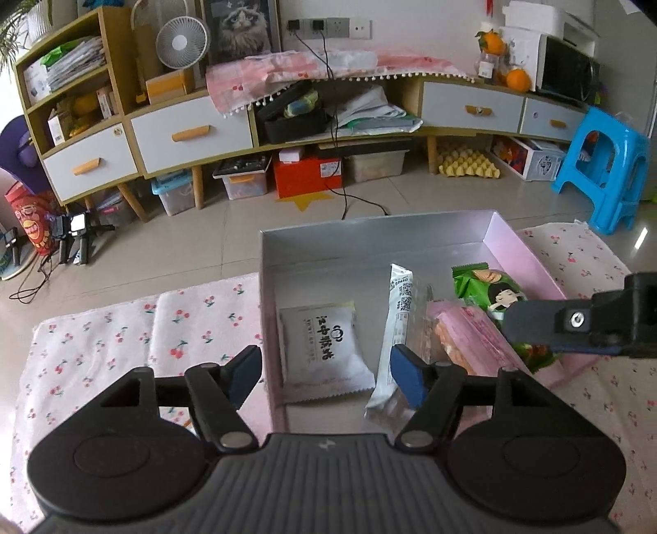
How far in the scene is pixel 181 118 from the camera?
72.8cm

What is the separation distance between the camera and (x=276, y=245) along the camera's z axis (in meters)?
0.268

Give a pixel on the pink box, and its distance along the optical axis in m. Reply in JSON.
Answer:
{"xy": [530, 256], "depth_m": 0.246}

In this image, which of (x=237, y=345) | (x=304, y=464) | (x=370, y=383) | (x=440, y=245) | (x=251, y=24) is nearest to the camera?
(x=304, y=464)

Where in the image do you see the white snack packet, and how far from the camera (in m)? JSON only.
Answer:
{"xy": [325, 349], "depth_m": 0.210}

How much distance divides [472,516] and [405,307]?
7.36 inches

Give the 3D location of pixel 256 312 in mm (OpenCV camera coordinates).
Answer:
(-60, 29, 261)

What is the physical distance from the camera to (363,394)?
200mm

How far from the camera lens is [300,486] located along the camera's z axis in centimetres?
4.6

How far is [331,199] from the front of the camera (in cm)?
97.7

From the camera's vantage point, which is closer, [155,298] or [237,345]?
[237,345]

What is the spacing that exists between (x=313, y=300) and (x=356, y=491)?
22.2 centimetres

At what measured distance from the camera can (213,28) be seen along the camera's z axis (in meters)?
0.724

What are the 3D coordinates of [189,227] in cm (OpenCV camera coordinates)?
(-44.7, -17.1, 93.0)

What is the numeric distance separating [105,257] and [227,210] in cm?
47.3

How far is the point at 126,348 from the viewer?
0.235 m

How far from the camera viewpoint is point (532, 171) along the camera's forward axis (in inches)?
41.39

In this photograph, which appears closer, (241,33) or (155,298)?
(155,298)

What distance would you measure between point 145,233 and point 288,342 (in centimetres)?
95.2
